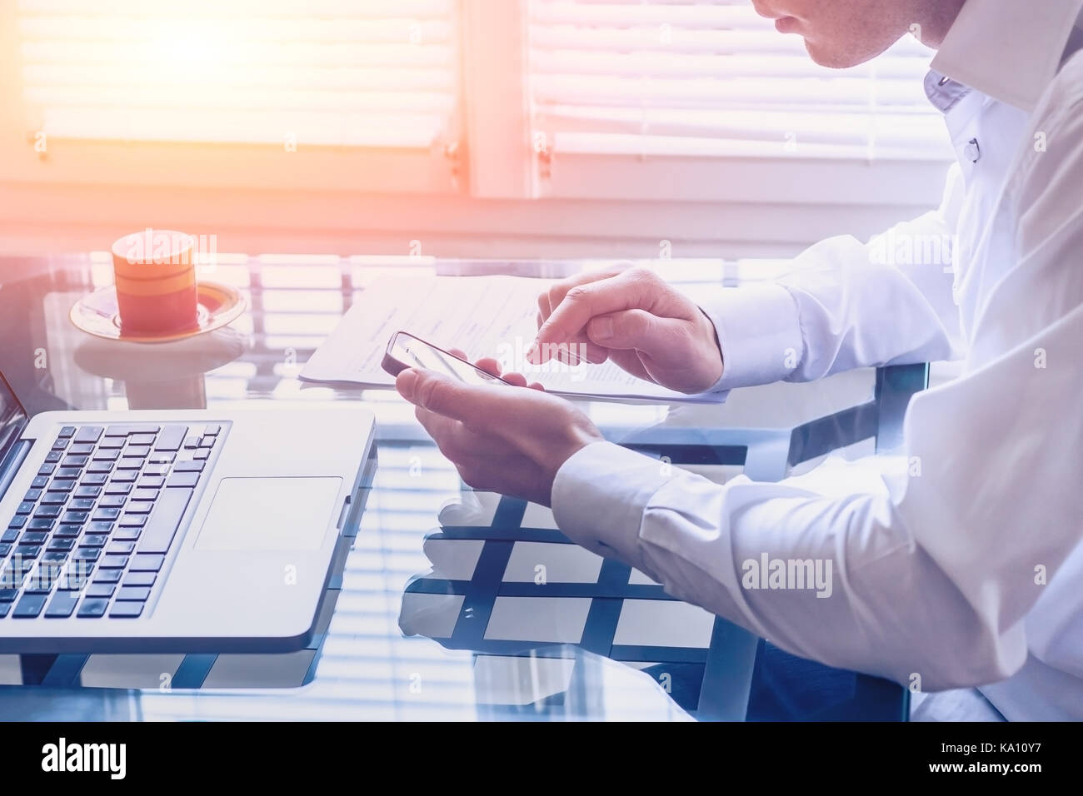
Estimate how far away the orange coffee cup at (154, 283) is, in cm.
109.6
